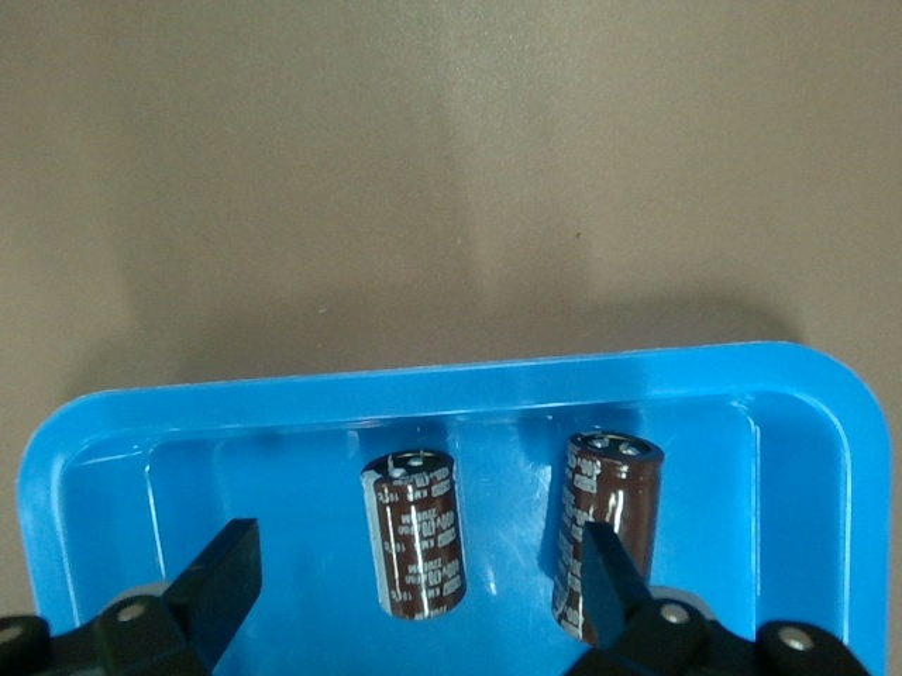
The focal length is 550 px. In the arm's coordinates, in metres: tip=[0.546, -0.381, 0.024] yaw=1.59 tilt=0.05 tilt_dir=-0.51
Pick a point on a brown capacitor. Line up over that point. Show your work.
Brown capacitor: at (409, 486)
Where the gripper would land: (421, 549)
Gap right in the image ≈ -0.003 m
Gap up in the image ≈ 0.019 m
Image right, in the arm's axes = (cos(yaw), sin(yaw)) = (cos(1.59), sin(1.59)) = (-0.019, 1.000)
Image up, in the arm's axes = (-sin(yaw), cos(yaw)) = (-1.000, -0.019)
Move = gap right × image right + gap up × image up = -0.003 × (-0.019, 1.000) + 0.019 × (-1.000, -0.019) = (-0.019, -0.003) m
Target = tip + move = (0.546, -0.381) + (-0.019, -0.003) = (0.527, -0.384) m
Length of the move = √((-0.019)² + (-0.003)²) = 0.019 m
Lined up before the move (within 0.02 m)? 0.019 < 0.02, so yes
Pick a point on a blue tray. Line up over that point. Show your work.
Blue tray: at (768, 430)
Where the gripper would land: (421, 549)
Gap right in the image ≈ 0.115 m
Gap up in the image ≈ 0.029 m
Image right, in the arm's axes = (cos(yaw), sin(yaw)) = (cos(1.59), sin(1.59)) = (-0.019, 1.000)
Image up, in the arm's axes = (-sin(yaw), cos(yaw)) = (-1.000, -0.019)
Move = gap right × image right + gap up × image up = 0.115 × (-0.019, 1.000) + 0.029 × (-1.000, -0.019) = (-0.031, 0.114) m
Target = tip + move = (0.546, -0.381) + (-0.031, 0.114) = (0.515, -0.267) m
Length of the move = √((-0.031)² + 0.114²) = 0.118 m
Lined up before the move (within 0.02 m)? 0.118 ≥ 0.02, so no
